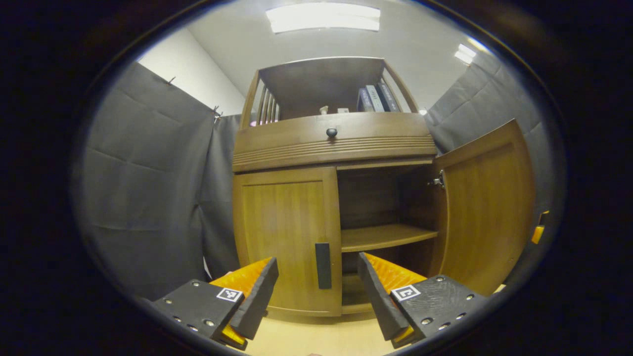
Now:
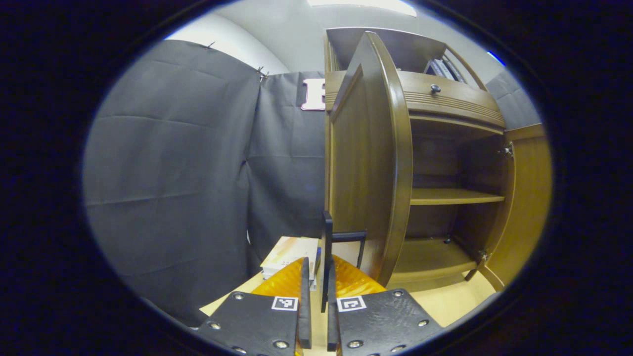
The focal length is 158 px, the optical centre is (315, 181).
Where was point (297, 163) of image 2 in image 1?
hidden
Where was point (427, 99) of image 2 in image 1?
[319, 148]
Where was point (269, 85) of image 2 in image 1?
[220, 128]
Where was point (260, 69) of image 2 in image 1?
[215, 109]
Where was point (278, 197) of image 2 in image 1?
[228, 237]
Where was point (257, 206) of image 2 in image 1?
[211, 245]
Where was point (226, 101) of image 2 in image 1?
[181, 145]
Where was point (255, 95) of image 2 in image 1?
[208, 138]
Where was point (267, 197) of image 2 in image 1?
[218, 236]
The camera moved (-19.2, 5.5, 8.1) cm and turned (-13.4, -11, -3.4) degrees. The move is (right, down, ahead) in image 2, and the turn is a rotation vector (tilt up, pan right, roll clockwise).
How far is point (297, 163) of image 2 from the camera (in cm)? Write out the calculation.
In image 1: hidden, so can't triangulate
Depth by eye ≈ 100.2 cm
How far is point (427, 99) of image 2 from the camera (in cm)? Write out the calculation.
In image 1: (319, 148)
Lens distortion: too large to triangulate
Depth by eye ≈ 27.4 cm
